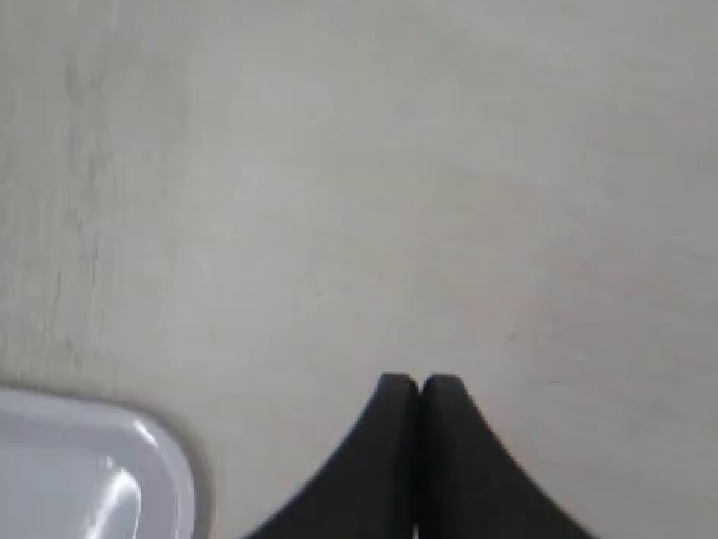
From this vantage point, how far off is point (181, 184) (inches)?
Answer:
10.3 in
Point (479, 35) is how far from the camera (inches)?
Answer:
10.2 in
distance from camera to point (156, 386) (inches)?
Answer:
10.3 in
Could you check which is nearer to the camera, point (648, 499) or point (389, 388)?
Answer:
point (389, 388)
Could you estimate how far point (401, 29) is from the camera (inches)?
Answer:
10.3 in
What's the z-distance of point (708, 89) from the camera (inches)?
Answer:
10.1 in
